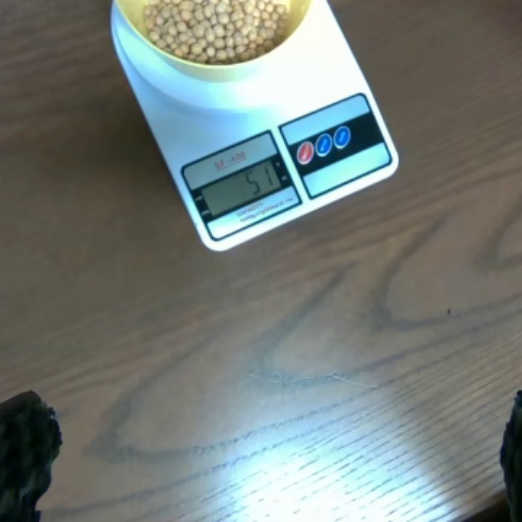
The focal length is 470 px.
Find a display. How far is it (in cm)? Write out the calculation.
Pixel: (250, 183)
Endpoints: (206, 203), (276, 173)
Span in the image = √((276 − 206)² + (203 − 173)²) = 76 px
Real span ≈ 5.3 cm
Distance = focal length × real span ÷ span in the image = 470 × 5.3 ÷ 76 = 32.8 cm
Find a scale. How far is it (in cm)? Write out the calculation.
Pixel: (273, 138)
Endpoints: (154, 134), (348, 46)
Span in the image = √((348 − 154)² + (134 − 46)²) = 213 px
Real span ≈ 15.0 cm
Distance = focal length × real span ÷ span in the image = 470 × 15.0 ÷ 213 = 33.1 cm
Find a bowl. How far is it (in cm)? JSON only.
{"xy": [212, 73], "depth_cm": 27.1}
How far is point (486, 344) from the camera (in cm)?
34.6
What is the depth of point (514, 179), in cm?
36.2
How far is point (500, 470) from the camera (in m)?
0.338
